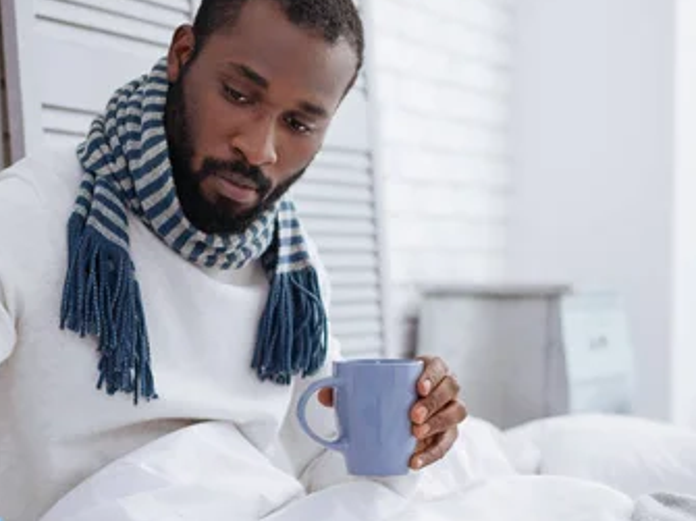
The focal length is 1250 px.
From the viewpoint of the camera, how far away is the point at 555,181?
3.69m

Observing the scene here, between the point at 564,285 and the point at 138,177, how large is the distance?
5.74 feet

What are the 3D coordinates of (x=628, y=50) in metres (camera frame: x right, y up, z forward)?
(0.80, 0.60, 3.58)

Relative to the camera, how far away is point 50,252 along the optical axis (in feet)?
4.05

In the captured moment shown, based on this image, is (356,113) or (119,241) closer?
(119,241)

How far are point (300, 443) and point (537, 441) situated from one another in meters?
0.88

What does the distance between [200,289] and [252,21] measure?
0.29 metres

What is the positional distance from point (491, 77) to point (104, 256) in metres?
2.49

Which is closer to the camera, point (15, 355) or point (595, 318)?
point (15, 355)

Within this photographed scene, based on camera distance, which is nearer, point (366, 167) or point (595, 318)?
point (366, 167)

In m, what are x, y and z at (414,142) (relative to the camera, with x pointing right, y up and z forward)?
(0.16, 0.29, 3.06)

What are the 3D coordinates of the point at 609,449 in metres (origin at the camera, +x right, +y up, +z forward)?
(0.46, -0.33, 2.22)

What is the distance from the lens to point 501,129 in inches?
145

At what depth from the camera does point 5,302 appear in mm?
1178

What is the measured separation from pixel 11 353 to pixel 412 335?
1.90 m

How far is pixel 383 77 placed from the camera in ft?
9.57

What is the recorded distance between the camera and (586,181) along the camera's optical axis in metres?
3.65

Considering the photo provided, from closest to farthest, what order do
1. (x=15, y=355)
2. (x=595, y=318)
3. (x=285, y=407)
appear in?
1. (x=15, y=355)
2. (x=285, y=407)
3. (x=595, y=318)

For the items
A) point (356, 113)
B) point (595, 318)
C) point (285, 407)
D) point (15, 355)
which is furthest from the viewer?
point (595, 318)

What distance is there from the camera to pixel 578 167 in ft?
12.0

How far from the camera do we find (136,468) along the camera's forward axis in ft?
3.88

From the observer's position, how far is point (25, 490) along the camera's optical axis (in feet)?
4.07

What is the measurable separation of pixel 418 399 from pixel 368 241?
1.34 m
